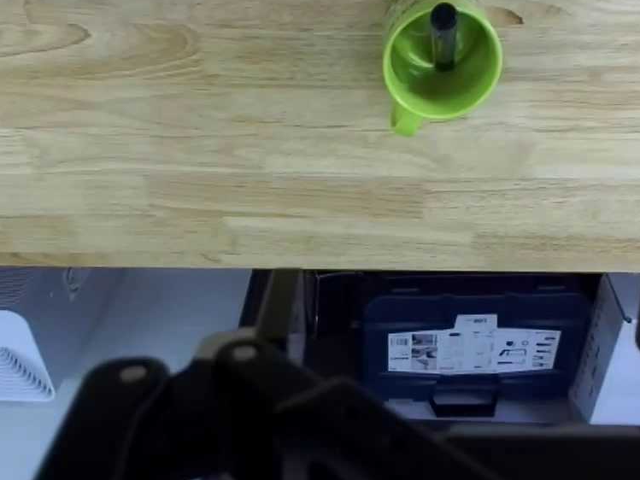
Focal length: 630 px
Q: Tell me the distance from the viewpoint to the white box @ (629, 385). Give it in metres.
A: The camera is 0.980 metres from the white box @ (629, 385).
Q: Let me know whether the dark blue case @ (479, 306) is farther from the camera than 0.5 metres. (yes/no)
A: Yes
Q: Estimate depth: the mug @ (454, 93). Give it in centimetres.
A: 48.5 centimetres.
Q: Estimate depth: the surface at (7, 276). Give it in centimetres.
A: Somewhere near 109.7 centimetres.
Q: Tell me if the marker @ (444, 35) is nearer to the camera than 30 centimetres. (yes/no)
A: No
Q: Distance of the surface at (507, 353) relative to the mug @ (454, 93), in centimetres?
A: Straight line: 70.1 centimetres.
